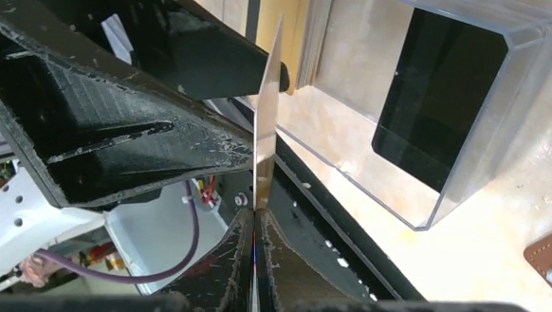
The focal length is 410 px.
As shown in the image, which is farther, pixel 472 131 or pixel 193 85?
pixel 193 85

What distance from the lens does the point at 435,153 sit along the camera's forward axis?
203 mm

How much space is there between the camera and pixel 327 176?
319 millimetres

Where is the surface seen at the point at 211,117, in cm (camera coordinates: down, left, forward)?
(-1.4, 2.3, 14.7)

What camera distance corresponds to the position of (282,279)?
0.272ft

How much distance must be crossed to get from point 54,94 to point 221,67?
8.1 cm

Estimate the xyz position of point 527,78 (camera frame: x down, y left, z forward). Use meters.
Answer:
(-0.032, -0.103, 0.169)

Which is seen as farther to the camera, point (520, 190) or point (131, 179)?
point (520, 190)

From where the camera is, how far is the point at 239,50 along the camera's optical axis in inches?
7.71

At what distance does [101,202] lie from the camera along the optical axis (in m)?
0.161

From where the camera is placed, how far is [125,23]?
0.647 ft

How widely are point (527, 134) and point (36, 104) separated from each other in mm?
215

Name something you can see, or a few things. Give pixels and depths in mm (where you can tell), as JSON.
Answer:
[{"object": "black card", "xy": [438, 108], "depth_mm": 195}, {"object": "clear tray", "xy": [471, 18]}, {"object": "yellow-gold credit card", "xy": [268, 108], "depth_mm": 121}]

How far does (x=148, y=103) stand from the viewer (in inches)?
5.65

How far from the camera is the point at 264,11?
26.9 centimetres

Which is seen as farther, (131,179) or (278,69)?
(131,179)

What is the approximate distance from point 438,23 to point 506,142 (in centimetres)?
6.8

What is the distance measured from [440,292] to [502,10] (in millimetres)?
174
